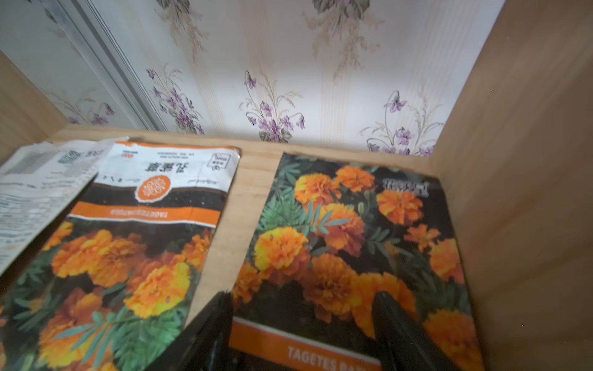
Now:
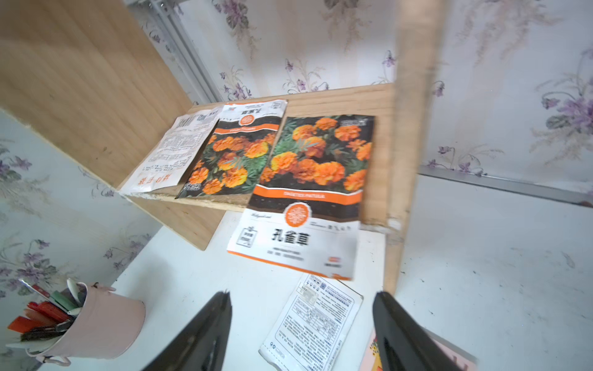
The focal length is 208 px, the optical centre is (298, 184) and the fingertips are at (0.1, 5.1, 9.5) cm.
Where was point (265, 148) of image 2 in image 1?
[182, 284]
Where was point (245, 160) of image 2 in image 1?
[122, 329]
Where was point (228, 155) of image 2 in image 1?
[81, 303]
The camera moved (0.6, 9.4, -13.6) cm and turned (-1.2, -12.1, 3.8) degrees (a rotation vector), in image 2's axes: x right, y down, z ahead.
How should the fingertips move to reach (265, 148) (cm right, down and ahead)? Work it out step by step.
Match in image 1: (182, 284)
Lens distortion: small
Without the rotation = (182, 284) rotated by (1.2, 12.1, -3.8) degrees = (241, 276)
Parallax in y = 276 - 148 = 128 px
Pixels from centre = 276 - 184 = 92 px
Depth = (focal length * move down - pixels from centre * move ahead) / parallax = (208 * 9.4 - 92 * (-13.6)) / 128 = (1955.2 - (-1251.2)) / 128 = 3206.4 / 128 = 25.1 cm
Right of the camera ~ -4.0 cm
Down from the camera ~ -4.0 cm
Offset = (right, down, depth) - fingertips = (-4.0, -4.0, 25.1) - (0.1, 5.1, 9.5) = (-4.1, -9.1, 15.6) cm
Between the fingers? no
